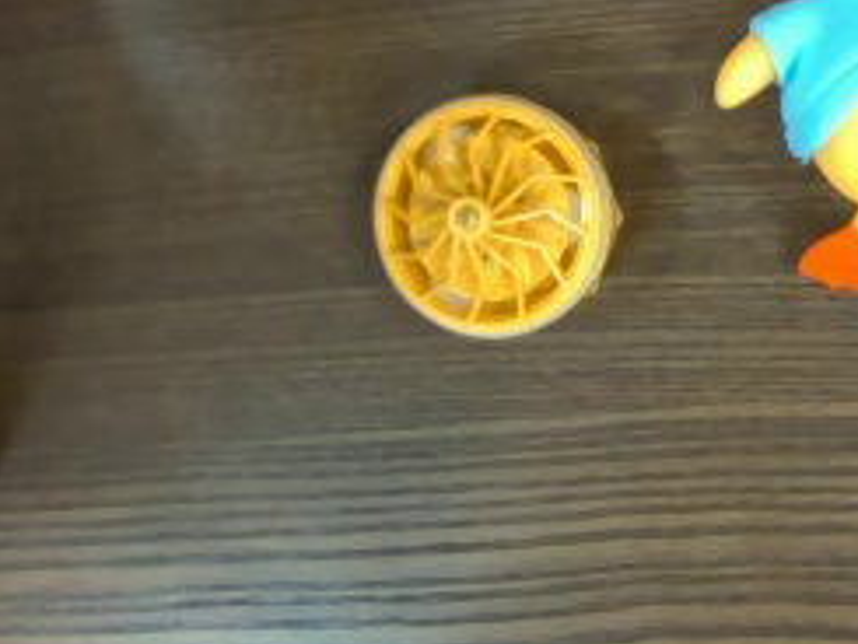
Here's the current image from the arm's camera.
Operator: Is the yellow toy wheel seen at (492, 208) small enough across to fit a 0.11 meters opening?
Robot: yep
